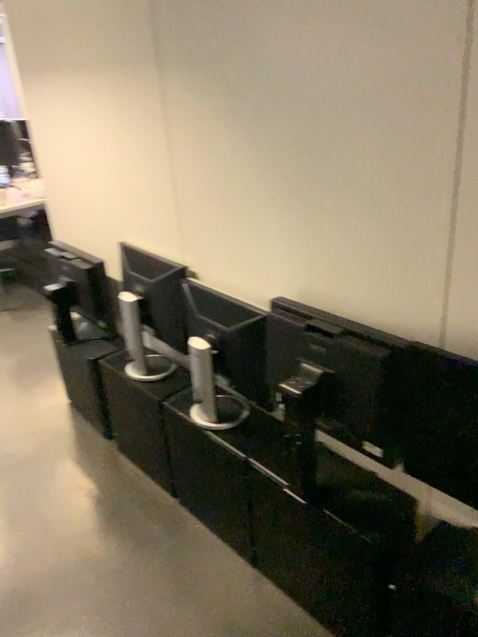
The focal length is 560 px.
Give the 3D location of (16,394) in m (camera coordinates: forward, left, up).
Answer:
(3.03, 1.21, -0.42)

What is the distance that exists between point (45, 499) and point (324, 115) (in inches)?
71.9

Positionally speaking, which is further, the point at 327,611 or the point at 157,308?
the point at 157,308

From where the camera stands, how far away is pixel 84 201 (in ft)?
7.95

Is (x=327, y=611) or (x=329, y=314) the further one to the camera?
(x=327, y=611)

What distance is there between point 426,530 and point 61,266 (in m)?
2.18

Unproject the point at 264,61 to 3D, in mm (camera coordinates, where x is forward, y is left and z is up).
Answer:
(1384, -64, 644)

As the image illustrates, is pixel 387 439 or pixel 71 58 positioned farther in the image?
pixel 71 58

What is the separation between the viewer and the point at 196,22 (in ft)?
5.00

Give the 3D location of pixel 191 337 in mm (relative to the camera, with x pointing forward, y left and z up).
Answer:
(1813, 154, -62)

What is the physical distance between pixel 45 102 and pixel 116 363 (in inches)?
46.5

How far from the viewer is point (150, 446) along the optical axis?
223 cm

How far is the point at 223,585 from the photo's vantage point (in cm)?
182

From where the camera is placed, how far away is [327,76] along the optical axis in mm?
1261

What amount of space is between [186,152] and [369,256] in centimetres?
74

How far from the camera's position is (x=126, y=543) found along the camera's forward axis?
2.01m

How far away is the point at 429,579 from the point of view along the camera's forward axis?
1268 millimetres

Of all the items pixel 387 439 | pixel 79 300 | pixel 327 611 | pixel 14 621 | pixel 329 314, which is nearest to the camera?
pixel 387 439

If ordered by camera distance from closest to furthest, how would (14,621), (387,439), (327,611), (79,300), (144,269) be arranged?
(387,439)
(327,611)
(14,621)
(144,269)
(79,300)

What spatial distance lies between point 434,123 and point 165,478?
5.48 feet

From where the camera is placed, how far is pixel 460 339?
48.3 inches

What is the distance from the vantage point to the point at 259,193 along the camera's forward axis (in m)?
1.56

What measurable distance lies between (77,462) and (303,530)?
124 centimetres
